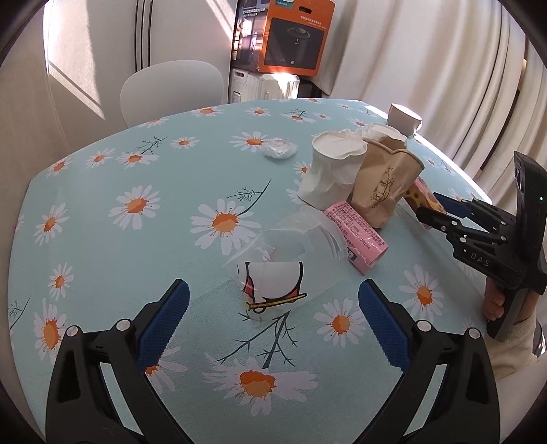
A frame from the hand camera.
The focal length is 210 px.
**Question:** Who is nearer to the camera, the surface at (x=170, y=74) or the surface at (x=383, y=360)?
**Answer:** the surface at (x=383, y=360)

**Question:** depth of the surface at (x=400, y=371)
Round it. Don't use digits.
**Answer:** eleven centimetres

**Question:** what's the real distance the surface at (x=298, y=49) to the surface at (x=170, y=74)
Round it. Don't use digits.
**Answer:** sixty-nine centimetres

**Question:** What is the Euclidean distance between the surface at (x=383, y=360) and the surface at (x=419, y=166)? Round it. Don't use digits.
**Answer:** eighteen centimetres

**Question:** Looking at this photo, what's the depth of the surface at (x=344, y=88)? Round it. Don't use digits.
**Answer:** one hundred centimetres

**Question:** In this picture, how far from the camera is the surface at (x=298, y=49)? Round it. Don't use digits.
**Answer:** eighty-two centimetres

